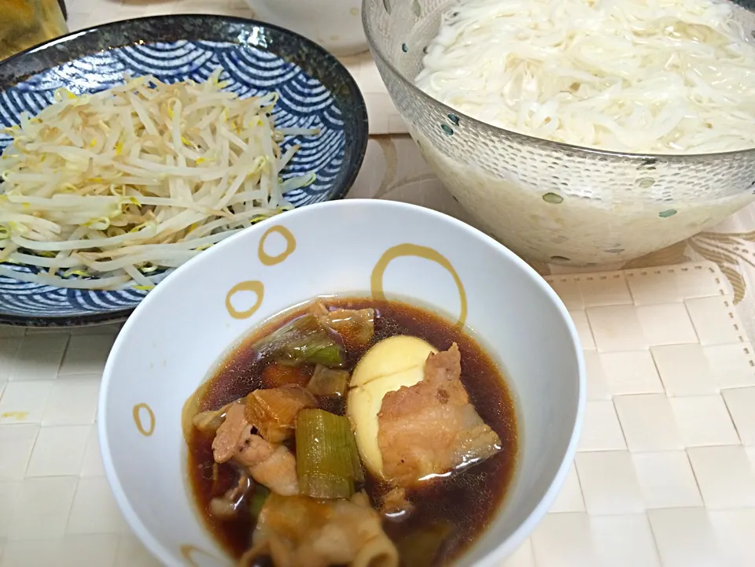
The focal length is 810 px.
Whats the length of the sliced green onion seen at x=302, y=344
30 mm
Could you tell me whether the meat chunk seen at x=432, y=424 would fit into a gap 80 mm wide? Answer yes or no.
yes
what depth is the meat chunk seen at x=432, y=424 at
242 mm
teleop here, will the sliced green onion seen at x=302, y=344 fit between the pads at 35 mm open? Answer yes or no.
yes
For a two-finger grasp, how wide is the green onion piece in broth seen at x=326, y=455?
18 mm
